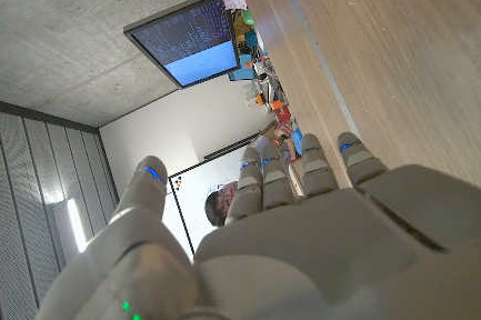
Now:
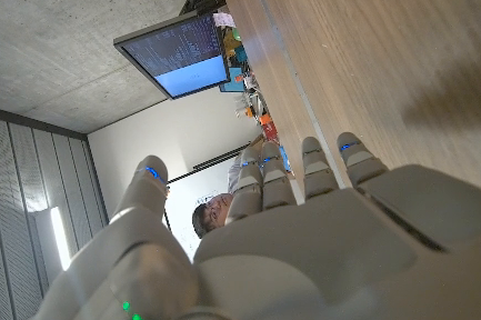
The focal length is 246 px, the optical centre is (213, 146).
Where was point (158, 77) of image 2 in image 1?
[168, 65]
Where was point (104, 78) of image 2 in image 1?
[114, 70]
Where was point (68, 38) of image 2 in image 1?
[77, 31]
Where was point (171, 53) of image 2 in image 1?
[181, 41]
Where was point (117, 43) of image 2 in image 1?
[127, 31]
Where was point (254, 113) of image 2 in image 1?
[265, 101]
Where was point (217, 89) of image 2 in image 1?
[226, 77]
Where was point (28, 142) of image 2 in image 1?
[42, 137]
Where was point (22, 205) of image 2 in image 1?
[40, 197]
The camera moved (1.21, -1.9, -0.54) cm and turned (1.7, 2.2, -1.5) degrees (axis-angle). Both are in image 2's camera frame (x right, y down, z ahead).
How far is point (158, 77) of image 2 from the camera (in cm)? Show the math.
Match in image 1: (168, 65)
Lens distortion: small, but non-square pixels can throw off triangulation
Estimated depth ~ 115.3 cm
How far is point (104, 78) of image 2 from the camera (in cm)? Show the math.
Match in image 1: (114, 70)
Lens distortion: small, but non-square pixels can throw off triangulation
Estimated depth ~ 181.6 cm
